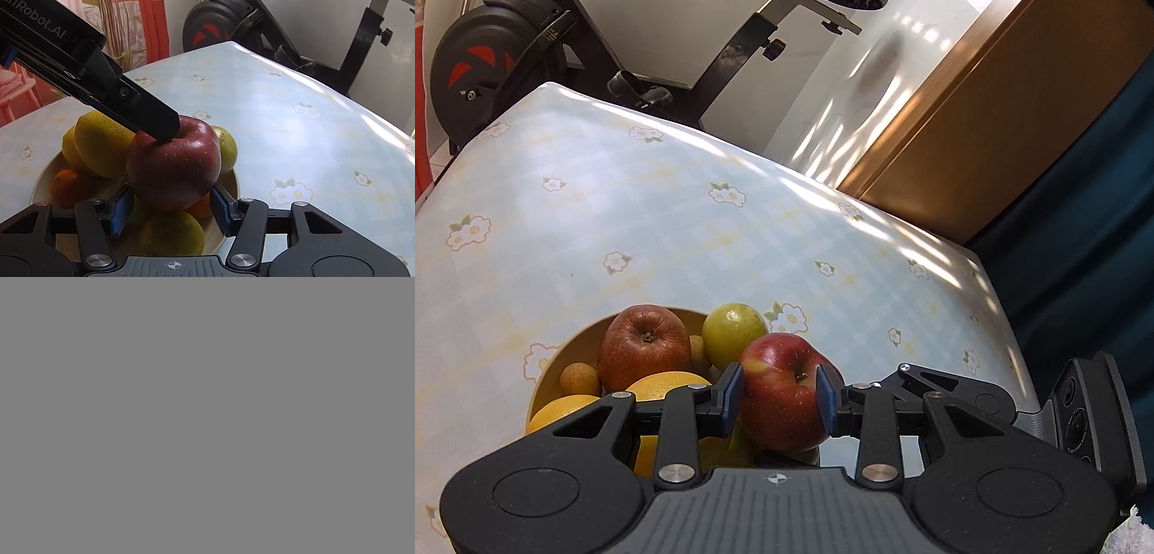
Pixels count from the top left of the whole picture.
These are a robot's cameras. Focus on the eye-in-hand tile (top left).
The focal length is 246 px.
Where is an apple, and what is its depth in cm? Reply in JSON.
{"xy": [173, 168], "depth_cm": 11.5}
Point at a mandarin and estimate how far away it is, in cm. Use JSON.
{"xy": [66, 187], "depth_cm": 20.8}
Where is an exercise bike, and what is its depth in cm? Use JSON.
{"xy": [271, 24], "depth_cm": 76.5}
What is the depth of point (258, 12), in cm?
77.2
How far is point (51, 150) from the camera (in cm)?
30.1
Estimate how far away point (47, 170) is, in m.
0.234
